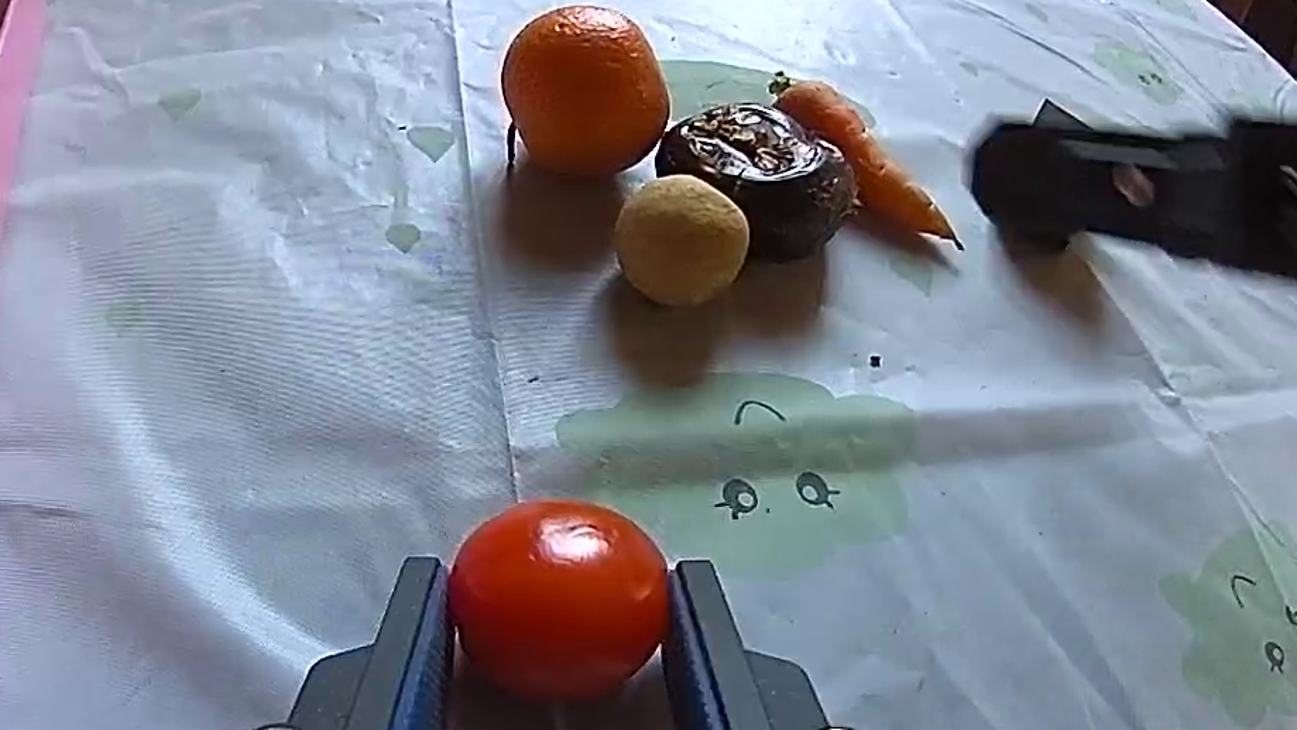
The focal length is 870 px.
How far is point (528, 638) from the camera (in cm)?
10.6
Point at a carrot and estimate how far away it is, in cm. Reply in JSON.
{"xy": [872, 167], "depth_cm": 19.8}
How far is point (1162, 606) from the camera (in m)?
0.14
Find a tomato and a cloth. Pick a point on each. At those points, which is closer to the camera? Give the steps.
Tomato: pixel (562, 599), depth ~ 10.6 cm
Cloth: pixel (291, 242), depth ~ 16.9 cm
Depths: 10.6 < 16.9
Answer: tomato
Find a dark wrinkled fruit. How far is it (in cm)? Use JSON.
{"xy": [757, 182], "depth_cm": 17.1}
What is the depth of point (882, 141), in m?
0.23
